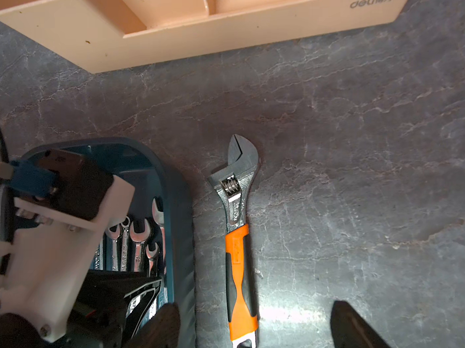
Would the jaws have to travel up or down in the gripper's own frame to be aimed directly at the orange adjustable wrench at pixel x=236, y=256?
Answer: In the gripper's frame, the vertical direction toward the orange adjustable wrench at pixel x=236, y=256 is down.
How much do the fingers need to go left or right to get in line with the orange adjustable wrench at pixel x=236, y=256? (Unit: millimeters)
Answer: Roughly 16 millimeters left for the orange adjustable wrench at pixel x=236, y=256.
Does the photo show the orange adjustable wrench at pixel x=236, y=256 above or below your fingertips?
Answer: In the photo, the orange adjustable wrench at pixel x=236, y=256 is above the fingertips.
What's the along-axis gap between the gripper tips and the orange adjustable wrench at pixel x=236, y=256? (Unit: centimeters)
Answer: Approximately 10.0 centimeters.
